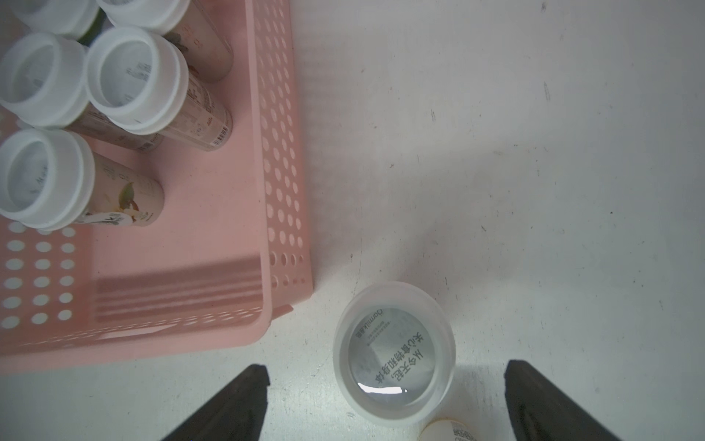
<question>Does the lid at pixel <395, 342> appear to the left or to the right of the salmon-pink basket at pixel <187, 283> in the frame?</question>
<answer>right</answer>
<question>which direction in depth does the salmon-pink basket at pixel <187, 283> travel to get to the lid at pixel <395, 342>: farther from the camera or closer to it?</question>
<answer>closer</answer>
